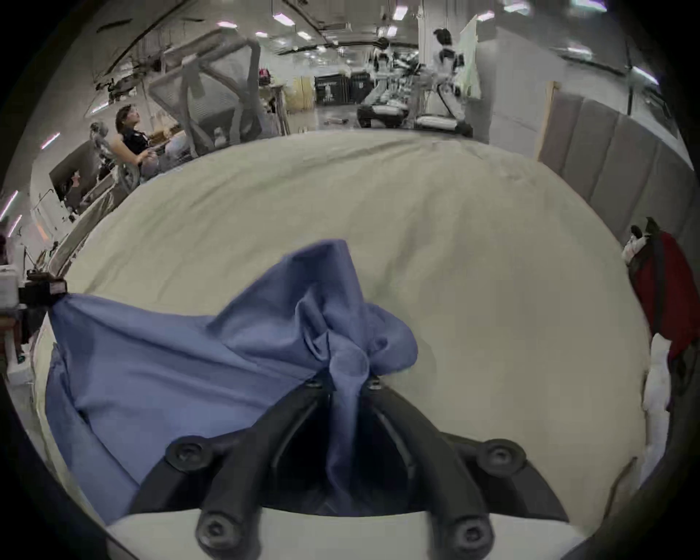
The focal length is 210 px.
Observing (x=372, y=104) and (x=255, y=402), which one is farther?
(x=372, y=104)

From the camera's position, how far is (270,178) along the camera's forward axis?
0.333 meters

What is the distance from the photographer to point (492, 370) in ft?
0.395

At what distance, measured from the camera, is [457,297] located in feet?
0.528

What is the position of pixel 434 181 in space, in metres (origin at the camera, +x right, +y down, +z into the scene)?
(0.137, -0.160, 0.295)

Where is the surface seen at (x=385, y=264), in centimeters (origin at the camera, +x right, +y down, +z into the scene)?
(3.2, -1.4, 18.7)

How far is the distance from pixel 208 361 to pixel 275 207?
0.700 feet

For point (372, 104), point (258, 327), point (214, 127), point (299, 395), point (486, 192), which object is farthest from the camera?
point (372, 104)

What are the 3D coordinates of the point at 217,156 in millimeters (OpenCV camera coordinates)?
(-474, -442, 557)

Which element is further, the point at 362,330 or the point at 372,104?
the point at 372,104

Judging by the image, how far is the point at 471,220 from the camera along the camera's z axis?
228mm

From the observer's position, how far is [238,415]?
0.099 m

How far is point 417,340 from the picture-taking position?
0.141m

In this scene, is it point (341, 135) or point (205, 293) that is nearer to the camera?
point (205, 293)

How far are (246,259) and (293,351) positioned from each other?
13.4 centimetres

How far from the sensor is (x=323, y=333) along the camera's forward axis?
0.399 feet

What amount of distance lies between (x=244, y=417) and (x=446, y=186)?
0.369m

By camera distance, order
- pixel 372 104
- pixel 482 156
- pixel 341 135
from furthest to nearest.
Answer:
pixel 372 104 → pixel 341 135 → pixel 482 156

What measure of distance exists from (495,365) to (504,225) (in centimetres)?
19.8

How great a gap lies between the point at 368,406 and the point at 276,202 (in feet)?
0.909

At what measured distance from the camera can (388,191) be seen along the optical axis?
0.272 metres

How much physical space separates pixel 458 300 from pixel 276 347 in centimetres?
14.4

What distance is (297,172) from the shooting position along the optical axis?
0.338 meters
